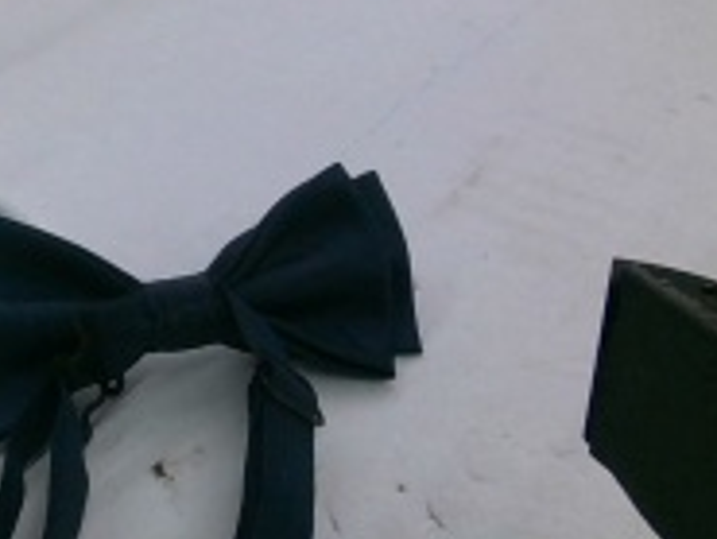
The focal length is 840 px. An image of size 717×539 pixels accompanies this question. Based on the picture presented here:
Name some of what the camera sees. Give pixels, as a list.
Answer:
- dark bow tie (226, 288)

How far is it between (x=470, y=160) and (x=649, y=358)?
18.6 centimetres

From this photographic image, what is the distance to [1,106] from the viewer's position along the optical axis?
0.29 metres

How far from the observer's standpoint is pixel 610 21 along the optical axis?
350mm

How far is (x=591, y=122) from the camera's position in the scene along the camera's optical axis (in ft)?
0.98

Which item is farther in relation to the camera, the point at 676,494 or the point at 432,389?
the point at 432,389

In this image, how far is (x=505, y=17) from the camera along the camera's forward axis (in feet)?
1.15

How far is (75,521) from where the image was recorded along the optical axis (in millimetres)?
171

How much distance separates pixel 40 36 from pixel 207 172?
122 millimetres

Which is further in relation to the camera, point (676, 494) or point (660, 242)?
point (660, 242)

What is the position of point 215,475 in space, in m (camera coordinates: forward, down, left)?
(0.186, 0.046, 0.032)

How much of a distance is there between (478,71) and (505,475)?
0.564ft

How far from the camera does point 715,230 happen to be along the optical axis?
0.26m

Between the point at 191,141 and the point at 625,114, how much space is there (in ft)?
0.48

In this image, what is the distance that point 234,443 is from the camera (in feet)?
0.63

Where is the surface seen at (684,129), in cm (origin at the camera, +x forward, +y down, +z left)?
(29.6, -4.5, -10.3)

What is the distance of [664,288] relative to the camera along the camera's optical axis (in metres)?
0.10

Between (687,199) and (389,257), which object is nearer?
(389,257)
